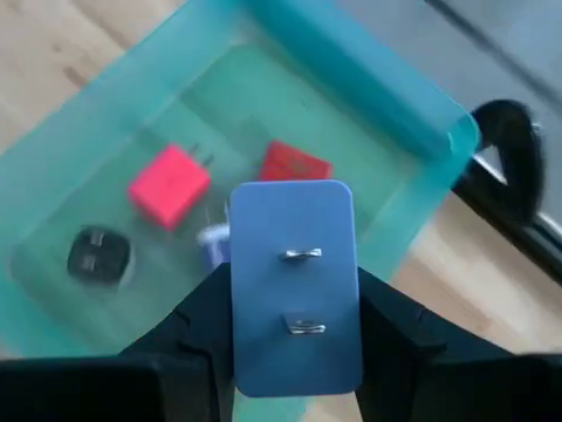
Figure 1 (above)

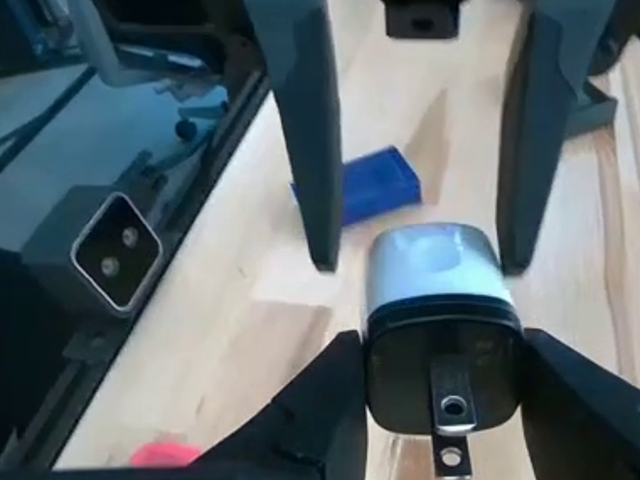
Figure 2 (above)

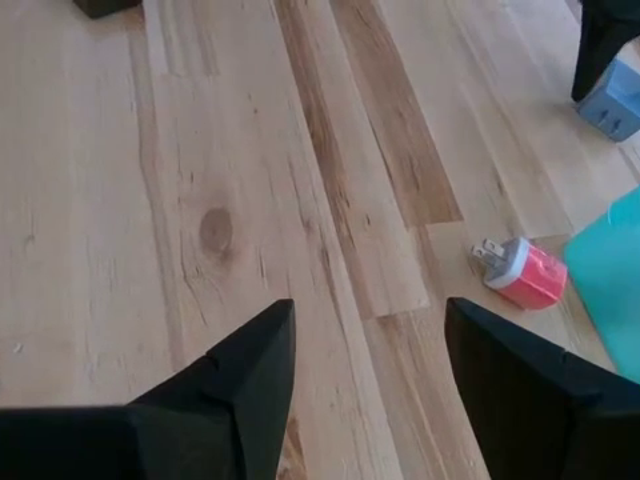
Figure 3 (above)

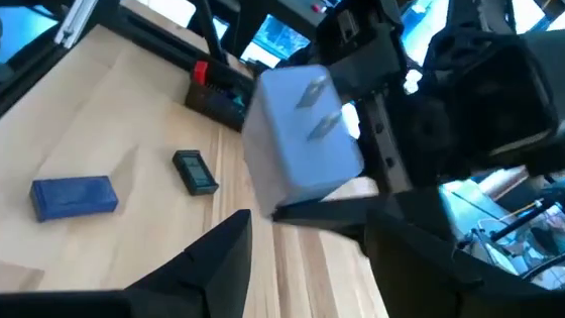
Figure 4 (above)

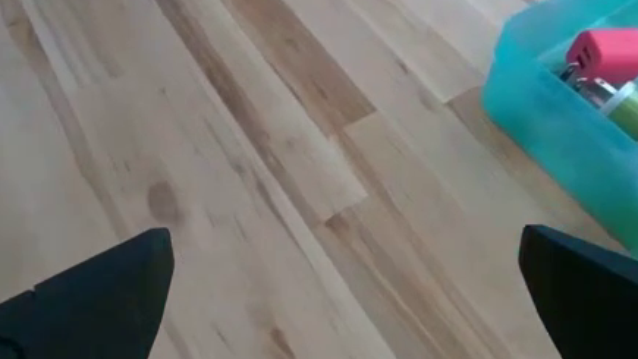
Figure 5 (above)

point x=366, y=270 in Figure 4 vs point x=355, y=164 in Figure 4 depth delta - 383 mm.
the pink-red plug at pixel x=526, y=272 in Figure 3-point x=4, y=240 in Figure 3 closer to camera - Point x=4, y=240 in Figure 3.
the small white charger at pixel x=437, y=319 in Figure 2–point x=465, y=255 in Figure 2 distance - 21 mm.
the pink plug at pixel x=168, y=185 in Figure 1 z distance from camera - 212 mm.
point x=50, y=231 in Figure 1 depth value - 224 mm.
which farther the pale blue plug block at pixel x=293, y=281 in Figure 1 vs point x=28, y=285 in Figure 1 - Point x=28, y=285 in Figure 1.
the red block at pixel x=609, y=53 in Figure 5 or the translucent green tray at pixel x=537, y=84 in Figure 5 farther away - The red block.
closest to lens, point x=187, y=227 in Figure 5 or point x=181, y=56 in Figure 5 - Point x=187, y=227 in Figure 5.
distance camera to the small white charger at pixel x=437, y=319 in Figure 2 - 91 mm.
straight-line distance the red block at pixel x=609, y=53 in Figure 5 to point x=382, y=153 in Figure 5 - 173 mm.
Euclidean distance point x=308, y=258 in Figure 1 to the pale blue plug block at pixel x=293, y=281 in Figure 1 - 6 mm.
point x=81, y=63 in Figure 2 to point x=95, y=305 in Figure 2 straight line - 2473 mm.
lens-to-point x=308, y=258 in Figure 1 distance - 82 mm.
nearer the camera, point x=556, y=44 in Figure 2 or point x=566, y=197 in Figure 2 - Point x=556, y=44 in Figure 2.
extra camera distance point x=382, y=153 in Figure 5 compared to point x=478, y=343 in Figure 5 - 53 mm.
